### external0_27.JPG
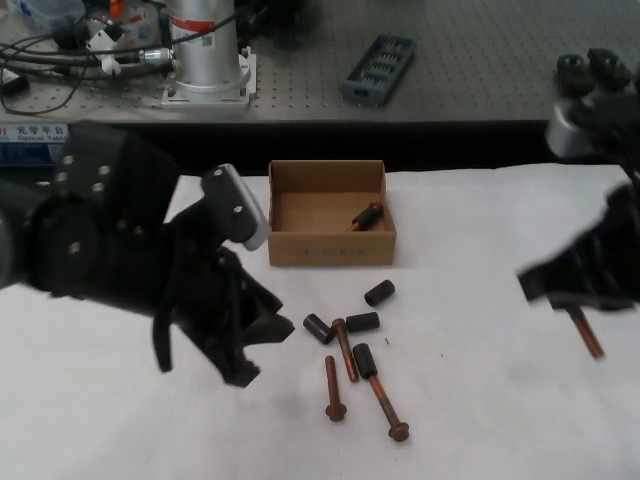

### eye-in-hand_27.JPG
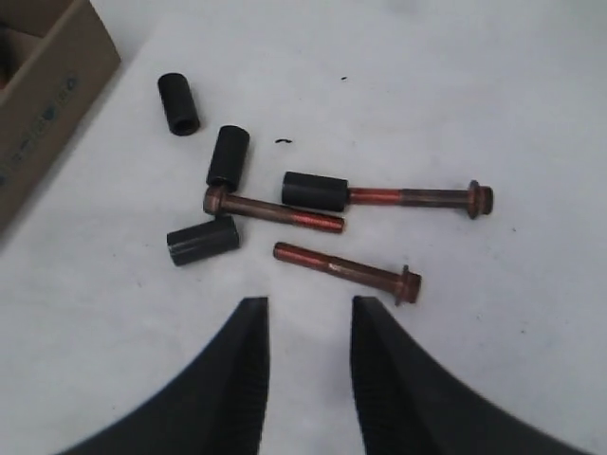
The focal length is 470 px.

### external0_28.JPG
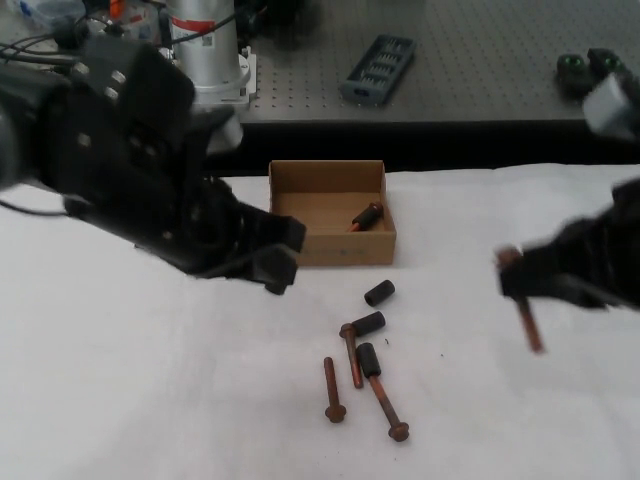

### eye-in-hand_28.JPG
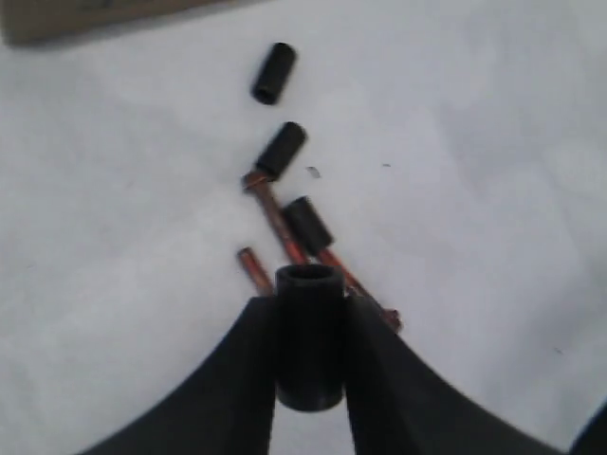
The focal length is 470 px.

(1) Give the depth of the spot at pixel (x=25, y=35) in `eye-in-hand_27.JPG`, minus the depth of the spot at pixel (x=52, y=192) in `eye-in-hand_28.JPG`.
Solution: 6 centimetres.
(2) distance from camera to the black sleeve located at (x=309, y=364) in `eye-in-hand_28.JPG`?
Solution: 11 centimetres.
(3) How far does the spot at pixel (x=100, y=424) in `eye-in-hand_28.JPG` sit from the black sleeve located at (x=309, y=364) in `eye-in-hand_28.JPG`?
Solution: 17 centimetres.
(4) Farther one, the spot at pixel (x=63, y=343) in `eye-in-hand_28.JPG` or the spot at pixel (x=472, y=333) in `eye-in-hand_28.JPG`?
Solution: The spot at pixel (x=472, y=333) in `eye-in-hand_28.JPG`.
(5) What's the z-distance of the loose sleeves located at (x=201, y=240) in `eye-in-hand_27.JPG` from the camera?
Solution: 23 centimetres.
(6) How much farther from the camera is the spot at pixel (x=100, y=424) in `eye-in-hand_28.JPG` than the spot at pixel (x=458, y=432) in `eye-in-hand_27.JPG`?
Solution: 17 centimetres.
